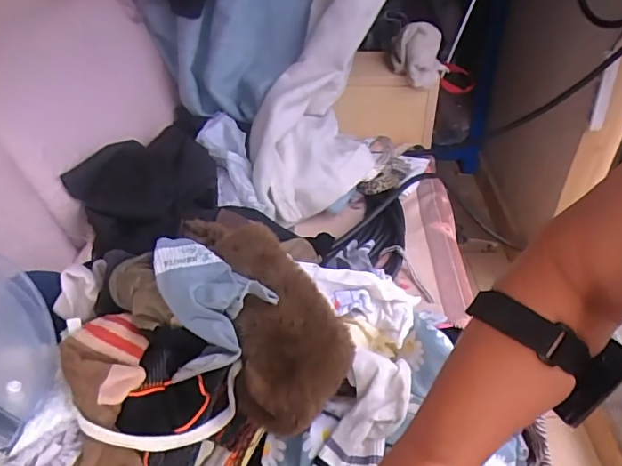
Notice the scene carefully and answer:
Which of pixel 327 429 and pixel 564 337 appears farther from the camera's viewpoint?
pixel 327 429

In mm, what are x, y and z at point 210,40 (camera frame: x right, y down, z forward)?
(-227, -439, 1152)

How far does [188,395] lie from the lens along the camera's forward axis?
506 mm

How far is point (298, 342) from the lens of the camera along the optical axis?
52.8 cm

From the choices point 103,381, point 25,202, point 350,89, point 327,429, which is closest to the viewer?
point 103,381

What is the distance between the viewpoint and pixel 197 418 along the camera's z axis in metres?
0.497

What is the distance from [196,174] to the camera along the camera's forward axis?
94.5 cm

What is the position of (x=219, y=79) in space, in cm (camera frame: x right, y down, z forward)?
(-21.7, -36.7, 120.6)

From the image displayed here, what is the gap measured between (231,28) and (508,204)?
1068 millimetres

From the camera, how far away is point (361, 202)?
3.899ft

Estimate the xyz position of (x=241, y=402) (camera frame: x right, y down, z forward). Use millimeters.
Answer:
(-75, 186, 552)

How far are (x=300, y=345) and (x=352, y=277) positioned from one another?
0.417ft

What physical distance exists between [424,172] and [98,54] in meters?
0.779

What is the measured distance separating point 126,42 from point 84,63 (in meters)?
0.180

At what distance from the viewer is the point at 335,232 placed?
1148 millimetres

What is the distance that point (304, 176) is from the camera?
1.078 metres

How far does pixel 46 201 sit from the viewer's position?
76.5cm

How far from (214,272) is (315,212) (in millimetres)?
588

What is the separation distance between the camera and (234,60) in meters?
1.202

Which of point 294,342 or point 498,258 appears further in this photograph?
point 498,258

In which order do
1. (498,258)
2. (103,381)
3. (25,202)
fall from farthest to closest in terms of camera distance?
(498,258) > (25,202) > (103,381)

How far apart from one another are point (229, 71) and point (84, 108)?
380mm

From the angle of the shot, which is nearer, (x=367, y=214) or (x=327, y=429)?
(x=327, y=429)
